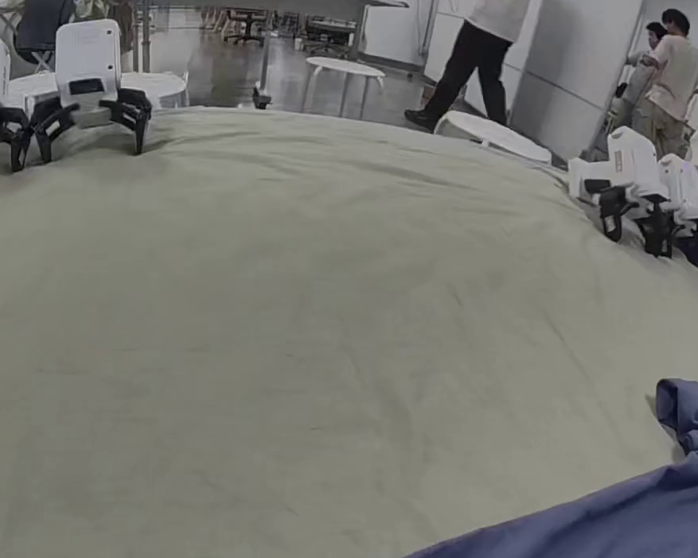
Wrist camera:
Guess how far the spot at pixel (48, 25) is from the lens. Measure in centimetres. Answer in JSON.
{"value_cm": 140.2}
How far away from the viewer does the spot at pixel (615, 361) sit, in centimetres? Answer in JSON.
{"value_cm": 38.6}
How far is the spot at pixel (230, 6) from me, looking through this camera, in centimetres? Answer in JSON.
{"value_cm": 177.9}
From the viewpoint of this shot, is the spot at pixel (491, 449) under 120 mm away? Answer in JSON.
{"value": false}
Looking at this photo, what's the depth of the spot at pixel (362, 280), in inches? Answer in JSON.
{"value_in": 14.6}
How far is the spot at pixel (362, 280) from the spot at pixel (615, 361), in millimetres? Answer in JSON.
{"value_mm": 252}
